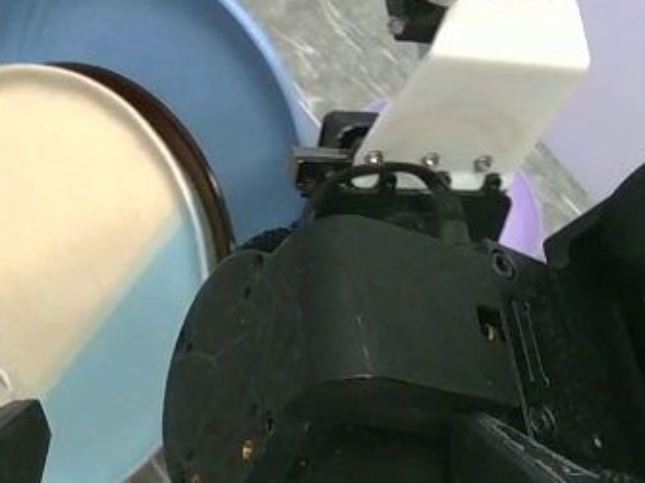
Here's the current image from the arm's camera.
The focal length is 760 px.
how much to nudge the hand left or right for the cream plate at (x=43, y=259)
left 0.109 m

On which side, left or right, of the fingers is the blue plate at (x=112, y=0)?
left

How much does the wrist need to advance for the fingertips to be even with the blue plate at (x=112, y=0)?
about 0.263 m

if the hand moves 0.22 m straight ahead, does it still fall short of the cream plate at (x=43, y=259)
Yes or no?
no

